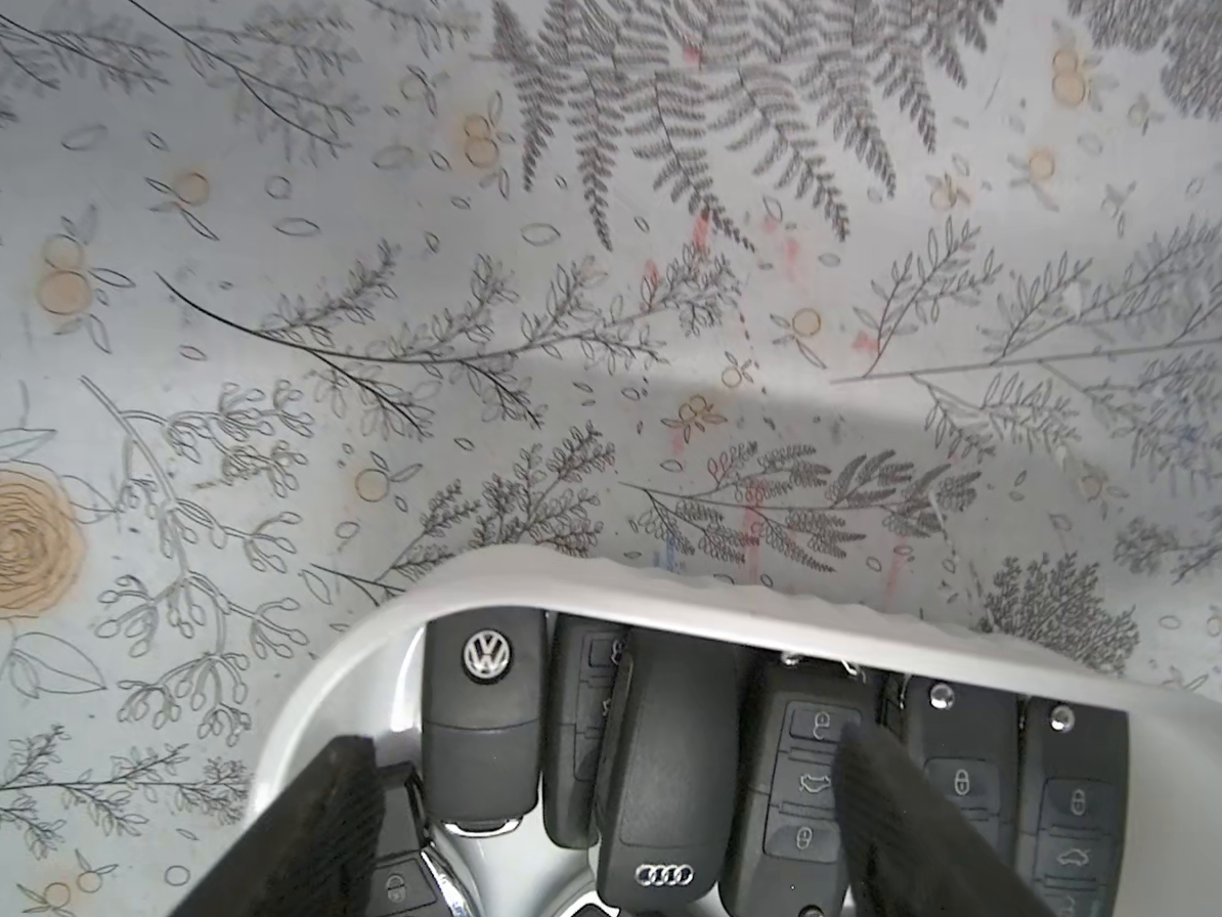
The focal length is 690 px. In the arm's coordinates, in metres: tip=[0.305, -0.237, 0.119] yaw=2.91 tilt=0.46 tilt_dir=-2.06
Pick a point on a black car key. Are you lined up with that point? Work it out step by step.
Black car key: pixel (485, 644)
Spot straight below the gripper: (548, 546)
Offset right in the picture ≈ -0.018 m
Offset up in the picture ≈ -0.020 m
Picture right, in the arm's axes = (cos(yaw), sin(yaw)) = (cos(2.91), sin(2.91)) = (-0.973, 0.230)
Picture up, in the arm's axes = (-sin(yaw), cos(yaw)) = (-0.230, -0.973)
Move = offset right * picture right + offset up * picture up = -0.018 * (-0.973, 0.230) + (-0.020) * (-0.230, -0.973) = (0.022, 0.015) m
Goal = tip + move = (0.305, -0.237) + (0.022, 0.015) = (0.327, -0.222) m
Length of the move = sqrt(0.022^2 + 0.015^2) = 0.027 m
Lined up (within 0.02 m)? 0.027 >= 0.02, so no
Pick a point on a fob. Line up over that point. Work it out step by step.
Fob: pixel (662, 811)
Spot straight below the gripper: (548, 546)
Offset right in the picture ≈ 0.027 m
Offset up in the picture ≈ -0.058 m
Picture right, in the arm's axes = (cos(yaw), sin(yaw)) = (cos(2.91), sin(2.91)) = (-0.973, 0.230)
Picture up, in the arm's axes = (-sin(yaw), cos(yaw)) = (-0.230, -0.973)
Move = offset right * picture right + offset up * picture up = 0.027 * (-0.973, 0.230) + (-0.058) * (-0.230, -0.973) = (-0.013, 0.063) m
Goal = tip + move = (0.305, -0.237) + (-0.013, 0.063) = (0.292, -0.174) m
Length of the move = sqrt((-0.013)^2 + 0.063^2) = 0.064 m
Lined up before moving (within 0.02 m)? 0.064 >= 0.02, so no
